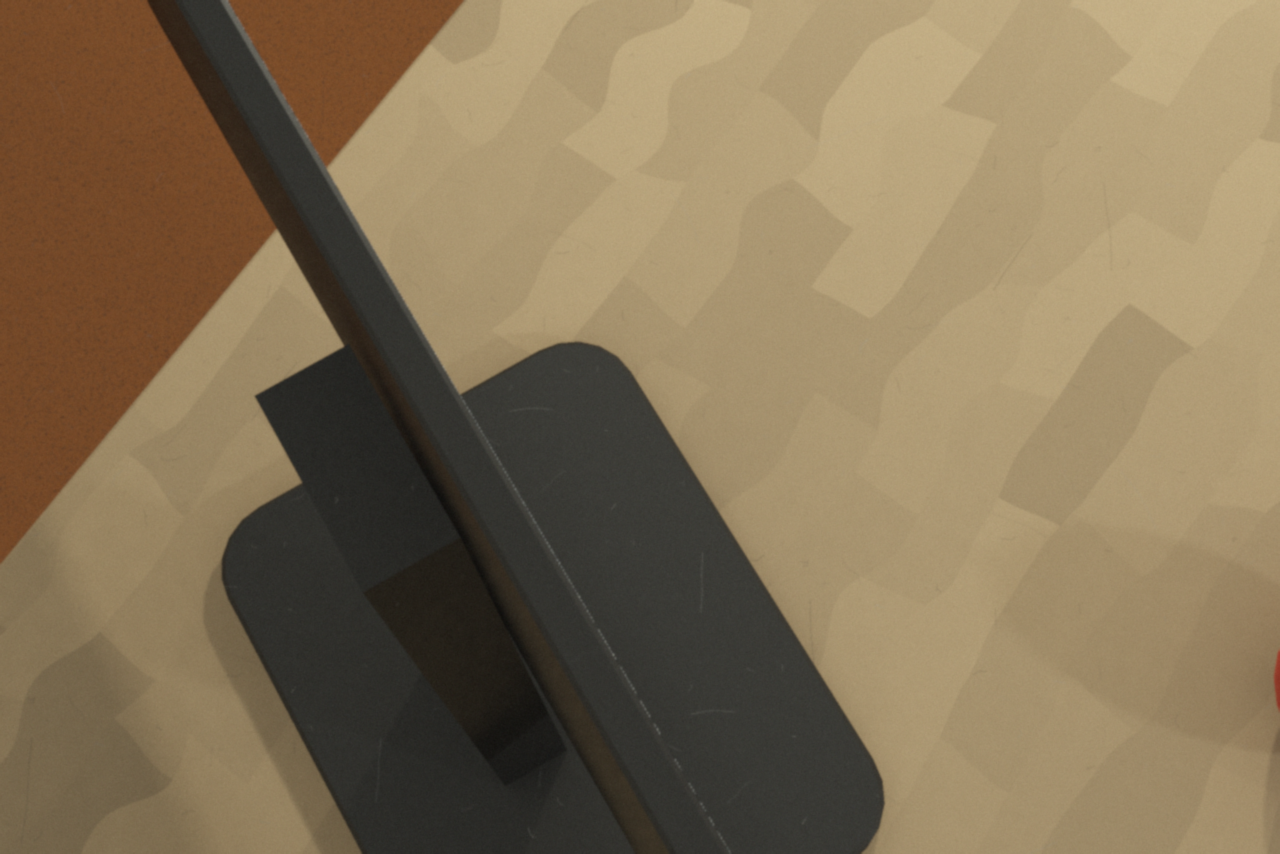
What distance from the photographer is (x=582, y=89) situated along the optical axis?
811 mm

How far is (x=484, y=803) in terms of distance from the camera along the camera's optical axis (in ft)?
2.328

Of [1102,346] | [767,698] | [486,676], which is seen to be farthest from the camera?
[1102,346]

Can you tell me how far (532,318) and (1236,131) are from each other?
0.925 feet

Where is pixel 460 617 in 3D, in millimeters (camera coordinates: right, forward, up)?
(-45, 512, -48)

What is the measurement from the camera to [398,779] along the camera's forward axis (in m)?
0.714

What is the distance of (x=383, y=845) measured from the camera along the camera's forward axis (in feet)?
2.319

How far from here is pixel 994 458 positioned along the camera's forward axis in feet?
2.463

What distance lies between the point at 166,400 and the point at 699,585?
21.8cm

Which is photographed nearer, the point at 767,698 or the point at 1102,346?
the point at 767,698

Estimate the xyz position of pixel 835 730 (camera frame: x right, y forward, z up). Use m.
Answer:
(0.068, 0.711, -0.106)

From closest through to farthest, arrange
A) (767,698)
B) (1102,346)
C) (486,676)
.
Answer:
(486,676) → (767,698) → (1102,346)

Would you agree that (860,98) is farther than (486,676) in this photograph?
Yes

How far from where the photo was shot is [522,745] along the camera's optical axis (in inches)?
26.41

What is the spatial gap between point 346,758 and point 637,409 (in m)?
0.165

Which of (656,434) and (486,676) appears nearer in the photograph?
(486,676)

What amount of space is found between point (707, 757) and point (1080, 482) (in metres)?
0.171

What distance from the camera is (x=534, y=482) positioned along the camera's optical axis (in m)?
0.747

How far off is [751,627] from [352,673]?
14.3 centimetres

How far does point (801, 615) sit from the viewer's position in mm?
735

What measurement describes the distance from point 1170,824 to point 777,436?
196mm

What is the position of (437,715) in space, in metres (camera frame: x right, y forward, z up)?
(-0.072, 0.721, -0.102)

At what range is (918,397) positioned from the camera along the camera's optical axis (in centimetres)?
76.0
